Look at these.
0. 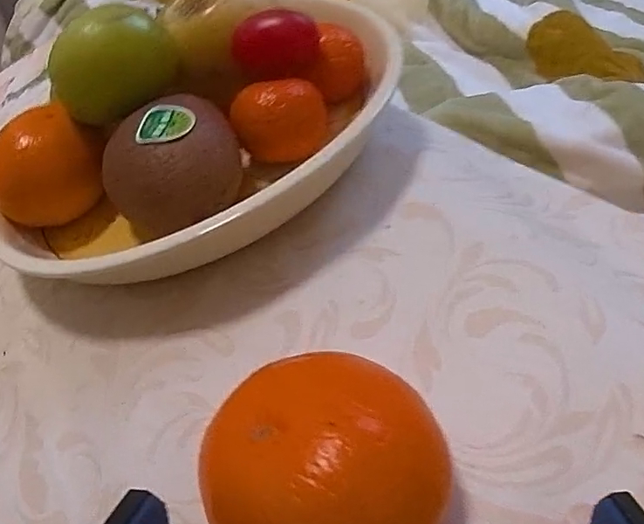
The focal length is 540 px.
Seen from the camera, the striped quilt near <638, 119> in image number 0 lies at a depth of 386 millimetres.
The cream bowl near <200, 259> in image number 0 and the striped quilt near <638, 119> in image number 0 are 388 millimetres apart.
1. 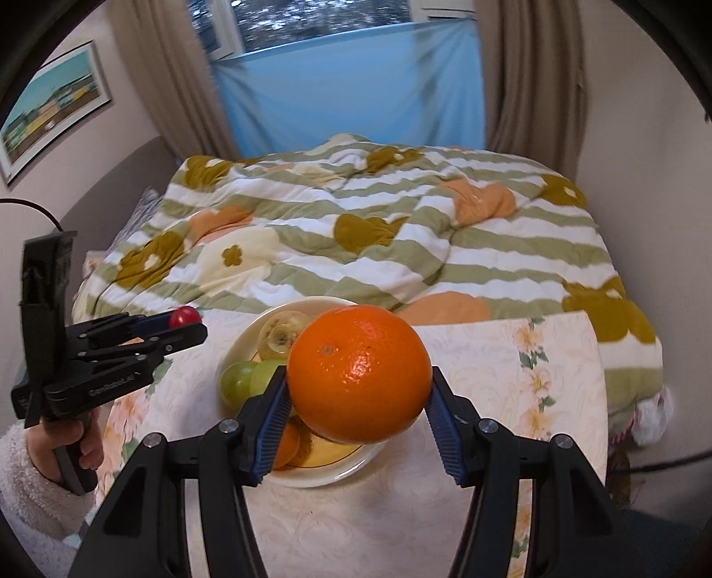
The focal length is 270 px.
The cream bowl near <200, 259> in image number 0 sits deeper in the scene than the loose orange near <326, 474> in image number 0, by 82 millimetres.
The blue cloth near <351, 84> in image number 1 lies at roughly 989 millimetres from the camera.
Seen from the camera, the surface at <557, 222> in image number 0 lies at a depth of 190 millimetres.
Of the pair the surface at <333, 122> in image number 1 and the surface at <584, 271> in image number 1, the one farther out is the surface at <333, 122> in image number 1.
